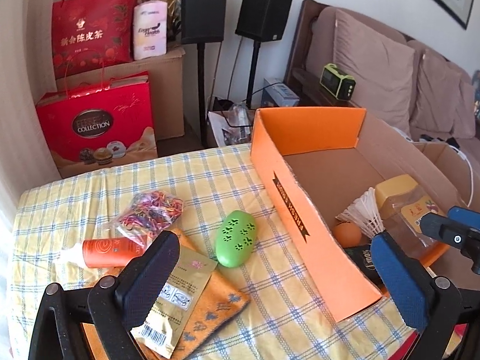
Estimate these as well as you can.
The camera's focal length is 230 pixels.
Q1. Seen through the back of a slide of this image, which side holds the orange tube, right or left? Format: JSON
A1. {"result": "right"}

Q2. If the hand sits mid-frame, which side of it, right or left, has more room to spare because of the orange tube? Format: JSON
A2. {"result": "right"}

